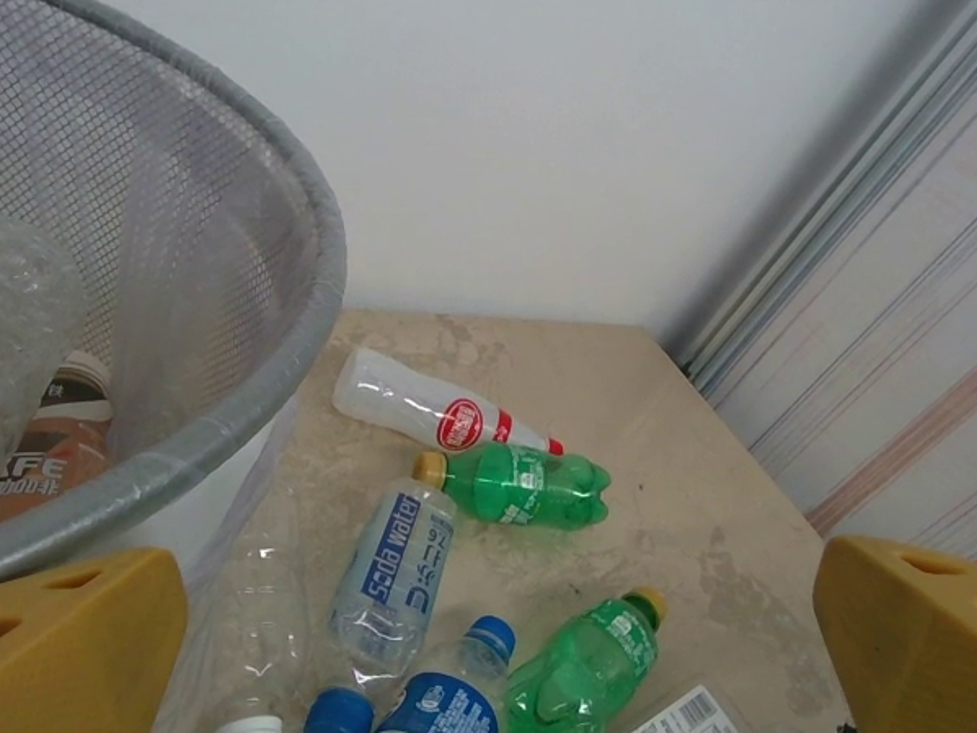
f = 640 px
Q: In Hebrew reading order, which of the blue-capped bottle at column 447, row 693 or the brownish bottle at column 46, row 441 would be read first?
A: The blue-capped bottle.
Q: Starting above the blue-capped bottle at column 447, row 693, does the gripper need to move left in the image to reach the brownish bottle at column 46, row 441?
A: Yes.
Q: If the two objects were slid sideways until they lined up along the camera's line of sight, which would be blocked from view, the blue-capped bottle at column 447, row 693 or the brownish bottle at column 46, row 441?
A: The blue-capped bottle.
